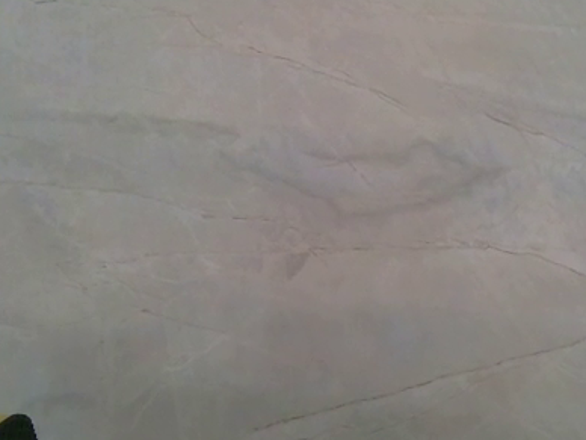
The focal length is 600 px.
Determine whether the surface at <289, 2> is positioned farther from the camera than the surface at <305, 173>.
A: Yes
B: No
A
In the actual world, the surface at <289, 2> is how far from the surface at <129, 415>?
A: 0.20 m
B: 1.47 m
C: 0.75 m
D: 0.38 m
A
Checking: how far is the surface at <541, 103> from my camera right now?
A: 0.34 m
B: 0.51 m
C: 0.16 m
D: 0.23 m
D
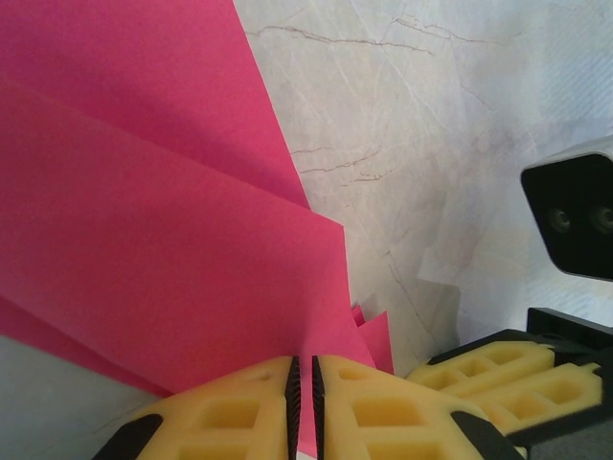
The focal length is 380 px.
Determine whether the surface at <568, 294> is positioned farther from the camera than the surface at <467, 112>.
A: Yes
B: No
A
In the actual world, the surface at <467, 112> is how far from the surface at <561, 78>?
A: 0.10 m
B: 0.20 m
A
Checking: how far is the surface at <511, 315> from my camera right now?
A: 0.19 m
B: 0.29 m
C: 0.67 m
D: 0.44 m
A
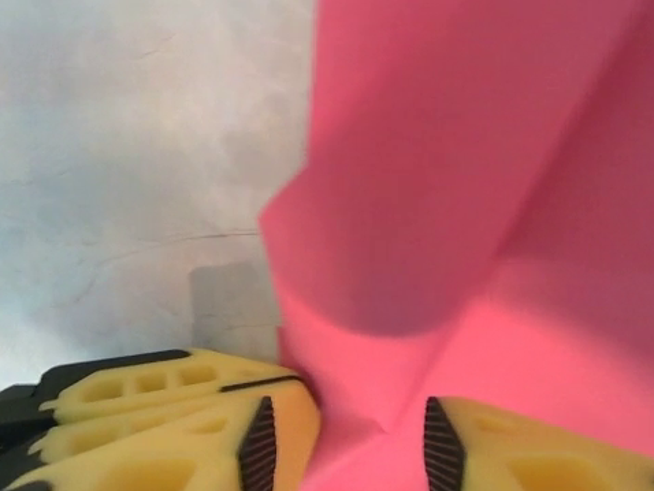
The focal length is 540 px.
Determine whether the surface at <479, 25> is positioned farther from the camera than the surface at <78, 78>.
A: No
B: Yes
A
In the actual world, the surface at <78, 78> is how far from the surface at <479, 25>?
A: 0.06 m
B: 0.13 m
B
Checking: how far is the surface at <382, 432> from my camera right now?
A: 0.14 m
B: 0.30 m
A
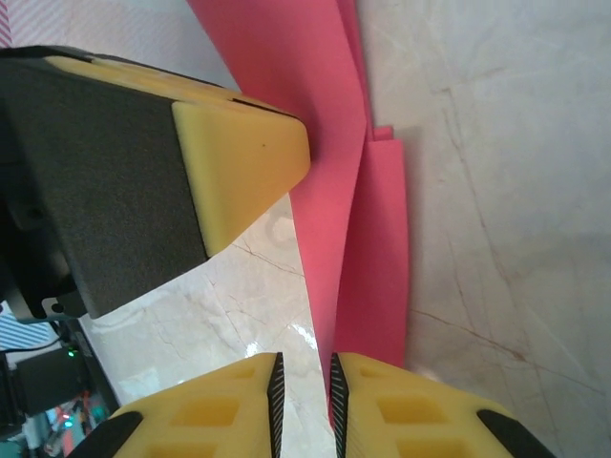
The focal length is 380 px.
Determine whether the surface at <38, 398> is positioned farther from the camera than the surface at <229, 401>.
A: Yes
B: No
A
In the actual world, the surface at <148, 93> is how far from the surface at <229, 401>?
A: 0.01 m
B: 0.03 m
C: 0.06 m
C
Checking: how far is the surface at <364, 93> from my camera right now?
A: 0.09 m
B: 0.05 m
A
